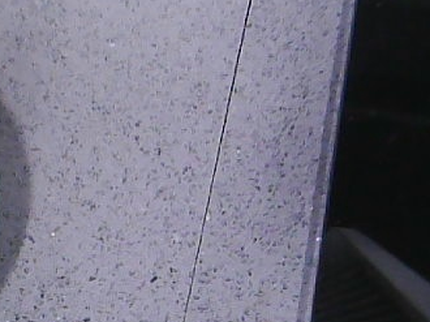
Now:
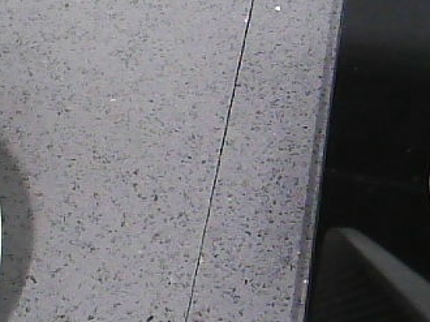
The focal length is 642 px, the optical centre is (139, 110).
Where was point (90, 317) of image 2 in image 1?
[91, 278]
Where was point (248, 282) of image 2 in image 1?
[257, 240]
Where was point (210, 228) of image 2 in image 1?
[217, 184]
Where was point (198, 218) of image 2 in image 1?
[205, 172]
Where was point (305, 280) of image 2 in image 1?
[318, 238]
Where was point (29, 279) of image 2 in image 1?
[27, 239]
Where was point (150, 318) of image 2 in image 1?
[154, 279]
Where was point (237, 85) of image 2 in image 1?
[248, 26]
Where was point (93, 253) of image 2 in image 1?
[93, 211]
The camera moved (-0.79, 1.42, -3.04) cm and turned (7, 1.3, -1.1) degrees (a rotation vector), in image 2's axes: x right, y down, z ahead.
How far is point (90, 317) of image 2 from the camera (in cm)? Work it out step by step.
Match in image 1: (91, 278)
Lens distortion: small
Without the rotation = (91, 278) rotated by (-7, -1.3, 1.1) degrees = (70, 364)
Shift in y = 364 - 317 = 47 px
Pixels from centre = 364 - 110 = 254 px
Depth = (focal length * move down - pixels from centre * move ahead) / shift = (642 * 1.42 - 254 * (-3.04)) / 47 = (911.64 - (-772.16)) / 47 = 1683.8 / 47 = 35.8 cm
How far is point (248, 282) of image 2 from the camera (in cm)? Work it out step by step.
Match in image 1: (257, 240)
Lens distortion: small
Without the rotation = (257, 240) rotated by (-7, -1.3, 1.1) degrees = (242, 326)
Shift in y = 326 - 282 = 44 px
Pixels from centre = 326 - 110 = 216 px
Depth = (focal length * move down - pixels from centre * move ahead) / shift = (642 * 1.42 - 216 * (-3.04)) / 44 = (911.64 - (-656.64)) / 44 = 1568.28 / 44 = 35.6 cm
